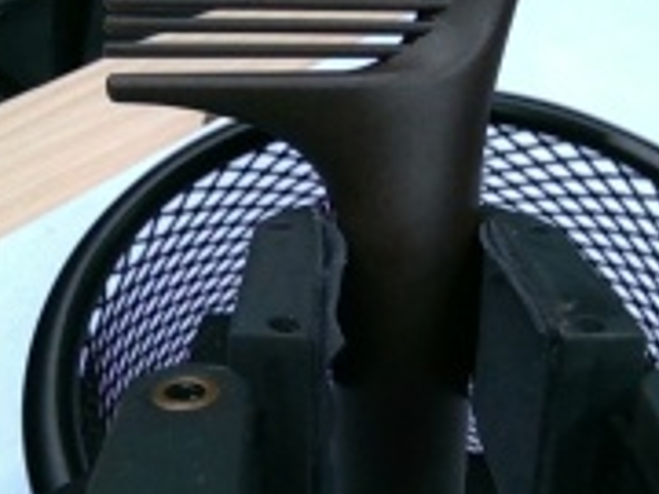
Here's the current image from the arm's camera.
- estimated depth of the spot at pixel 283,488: 3.2 inches.
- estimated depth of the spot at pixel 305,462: 3.1 inches.
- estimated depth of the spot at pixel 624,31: 12.5 inches.
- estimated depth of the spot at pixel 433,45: 3.8 inches.
